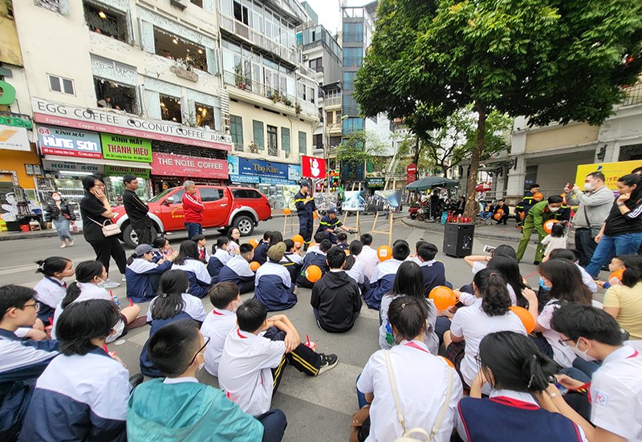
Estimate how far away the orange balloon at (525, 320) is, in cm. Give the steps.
Opposite edges: (512, 305), (531, 332)
Real size ~ 28.2 cm
Apparent size = sqrt((531 - 512)**2 + (332 - 305)**2) = 33 px
Focal length ~ 250 px
Distance = focal length * real size / apparent size = 250 * 28.2 / 33 = 213.6 cm
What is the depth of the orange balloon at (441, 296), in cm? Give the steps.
Opposite edges: (435, 287), (450, 308)
Real size ~ 29.0 cm
Apparent size = sqrt((450 - 435)**2 + (308 - 287)**2) = 26 px
Distance = focal length * real size / apparent size = 250 * 29.0 / 26 = 278.8 cm
